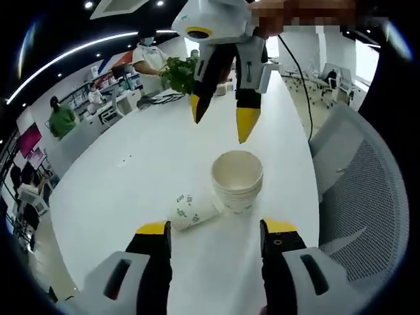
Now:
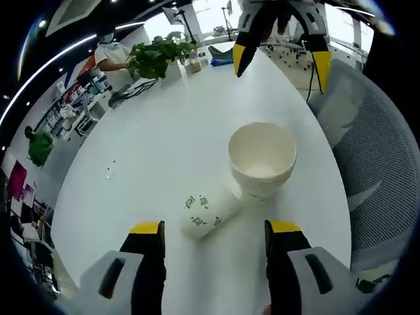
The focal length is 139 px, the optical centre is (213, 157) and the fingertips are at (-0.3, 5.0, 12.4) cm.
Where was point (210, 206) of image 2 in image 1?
[193, 204]
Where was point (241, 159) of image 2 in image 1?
[222, 178]
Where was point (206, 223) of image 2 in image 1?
[186, 216]
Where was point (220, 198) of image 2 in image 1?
[202, 201]
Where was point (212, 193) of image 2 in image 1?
[197, 195]
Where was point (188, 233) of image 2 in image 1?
[171, 221]
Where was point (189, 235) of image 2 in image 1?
[171, 223]
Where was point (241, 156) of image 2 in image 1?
[222, 175]
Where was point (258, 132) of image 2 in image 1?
[237, 159]
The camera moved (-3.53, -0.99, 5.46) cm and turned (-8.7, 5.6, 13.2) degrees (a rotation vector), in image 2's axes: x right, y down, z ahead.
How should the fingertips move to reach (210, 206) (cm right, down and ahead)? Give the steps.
Same point in image 1: (193, 204)
Lens distortion: small
Corrected for the turn = (193, 204) rotated by (8.7, -5.6, -13.2) degrees = (189, 187)
Disparity in x = 189 - 210 = -21 px
Pixels from centre = 189 - 213 = -24 px
Depth = (focal length × move right - pixels from centre × move ahead) / disparity = (139 × (-3.53) - (-24) × 5.46) / (-21) = (-490.67 - (-131.04)) / (-21) = -359.63 / (-21) = 17.1 cm
Right of the camera ≈ -0.3 cm
Down from the camera ≈ 6.2 cm
From the fingertips = (right, down, depth) - fingertips = (-0.3, 6.2, 17.1) - (-0.3, 5.0, 12.4) = (0.0, 1.2, 4.7) cm
Between the fingers? no
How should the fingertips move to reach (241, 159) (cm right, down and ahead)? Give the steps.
Same point in image 1: (222, 178)
Lens distortion: small
Corrected for the turn = (222, 178) rotated by (8.7, -5.6, -13.2) degrees = (211, 156)
Disparity in x = 211 - 241 = -30 px
Pixels from centre = 211 - 213 = -2 px
Depth = (focal length × move right - pixels from centre × move ahead) / disparity = (139 × (-3.53) - (-2) × 5.46) / (-30) = (-490.67 - (-10.92)) / (-30) = -479.75 / (-30) = 16.0 cm
Right of the camera = (x - centre x) × depth / focal length = (241 - 213) × 16.0 / 139 = 3.2 cm
Down from the camera = (y - centre y) × depth / focal length = (159 - 157) × 16.0 / 139 = 0.2 cm
From the fingertips = (right, down, depth) - fingertips = (3.2, 0.2, 16.0) - (-0.3, 5.0, 12.4) = (3.5, -4.8, 3.6) cm
Between the fingers? no
